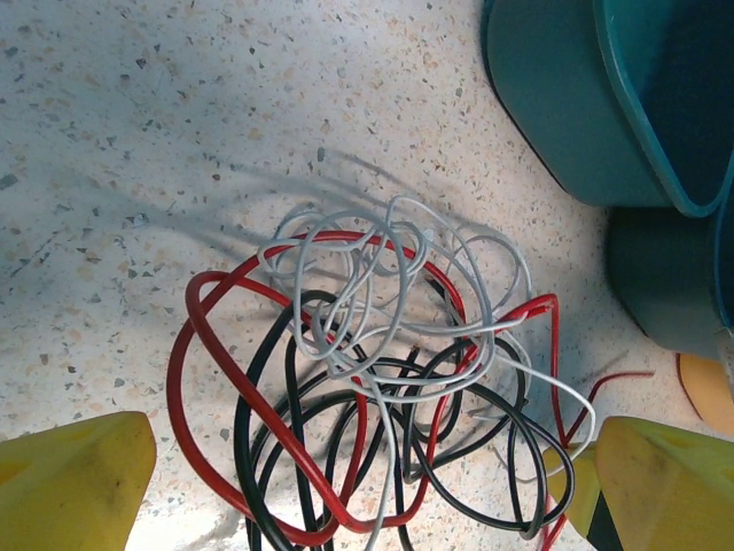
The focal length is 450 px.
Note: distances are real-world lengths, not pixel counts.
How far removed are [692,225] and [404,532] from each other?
0.23 metres

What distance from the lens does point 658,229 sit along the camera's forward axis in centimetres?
26.7

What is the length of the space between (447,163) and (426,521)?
16.8 cm

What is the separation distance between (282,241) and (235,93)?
52mm

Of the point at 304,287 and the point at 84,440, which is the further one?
the point at 304,287

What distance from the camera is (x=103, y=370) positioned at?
0.420 feet

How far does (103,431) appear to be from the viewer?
79 millimetres

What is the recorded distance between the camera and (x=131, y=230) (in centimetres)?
13.1

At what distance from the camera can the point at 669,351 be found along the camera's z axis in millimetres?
376

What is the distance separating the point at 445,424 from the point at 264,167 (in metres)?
0.14

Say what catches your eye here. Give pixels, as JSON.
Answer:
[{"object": "red wire", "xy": [173, 381]}]

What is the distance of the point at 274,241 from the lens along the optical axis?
147mm

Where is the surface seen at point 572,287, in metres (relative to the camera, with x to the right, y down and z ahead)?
(0.129, 0.008, 0.279)

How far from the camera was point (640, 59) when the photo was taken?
1.013ft

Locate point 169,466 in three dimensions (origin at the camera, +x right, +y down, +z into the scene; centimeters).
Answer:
(-6.2, 6.1, 14.0)

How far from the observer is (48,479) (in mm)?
65

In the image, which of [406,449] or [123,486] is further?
[406,449]

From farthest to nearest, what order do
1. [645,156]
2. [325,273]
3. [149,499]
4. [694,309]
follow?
[694,309] > [645,156] > [325,273] > [149,499]
